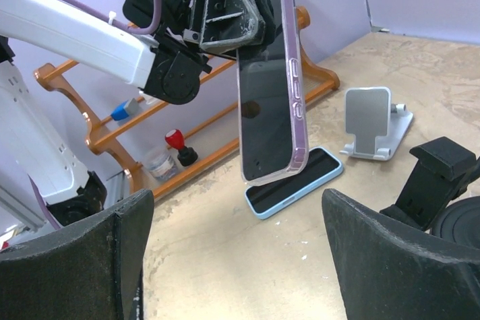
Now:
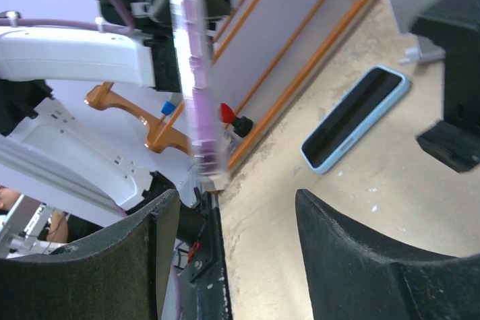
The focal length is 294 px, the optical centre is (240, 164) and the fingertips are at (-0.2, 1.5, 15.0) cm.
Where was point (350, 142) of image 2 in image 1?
[291, 199]
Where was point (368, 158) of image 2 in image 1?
[303, 216]
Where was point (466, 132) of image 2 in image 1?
[408, 216]
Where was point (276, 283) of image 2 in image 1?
[201, 309]
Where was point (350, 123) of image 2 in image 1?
[292, 184]
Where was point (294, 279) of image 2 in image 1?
[223, 307]
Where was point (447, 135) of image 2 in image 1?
[398, 215]
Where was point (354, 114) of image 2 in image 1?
[296, 178]
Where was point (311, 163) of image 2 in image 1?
[254, 208]
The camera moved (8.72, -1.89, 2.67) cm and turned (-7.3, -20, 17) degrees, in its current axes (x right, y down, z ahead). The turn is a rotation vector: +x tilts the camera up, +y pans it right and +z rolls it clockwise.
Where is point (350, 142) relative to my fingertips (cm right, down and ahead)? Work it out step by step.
In image 1: (291, 199)
Lens distortion: small
Without the rotation = (291, 199) rotated by (7.3, 20, -17) degrees = (410, 128)
Parallax in x = 410 - 350 = 60 px
Pixels from centre = 410 - 240 = 170 px
Depth = (focal length × move right - pixels from centre × move ahead) / parallax = (294 × 8.72 - 170 × 2.67) / 60 = (2563.68 - 453.9) / 60 = 2109.78 / 60 = 35.2 cm
Right of the camera = (x - centre x) × depth / focal length = (350 - 240) × 35.2 / 294 = 13.2 cm
Down from the camera = (y - centre y) × depth / focal length = (142 - 164) × 35.2 / 294 = -2.6 cm
Offset = (right, down, depth) - fingertips = (13.2, -2.6, 35.2) - (-0.2, 1.5, 15.0) = (13.4, -4.1, 20.2) cm
Between the fingers? no
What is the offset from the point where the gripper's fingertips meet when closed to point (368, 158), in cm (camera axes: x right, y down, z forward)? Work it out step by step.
In image 1: (303, 216)
Lens distortion: small
Without the rotation = (303, 216) rotated by (7.3, 20, -17) degrees = (431, 143)
Parallax in x = 431 - 368 = 63 px
Pixels from centre = 431 - 240 = 191 px
Depth = (focal length × move right - pixels from centre × move ahead) / parallax = (294 × 8.72 - 191 × 2.67) / 63 = (2563.68 - 509.97) / 63 = 2053.71 / 63 = 32.6 cm
Right of the camera = (x - centre x) × depth / focal length = (368 - 240) × 32.6 / 294 = 14.2 cm
Down from the camera = (y - centre y) × depth / focal length = (158 - 164) × 32.6 / 294 = -0.7 cm
Offset = (right, down, depth) - fingertips = (14.2, -0.7, 32.6) - (-0.2, 1.5, 15.0) = (14.4, -2.2, 17.6) cm
Between the fingers? no
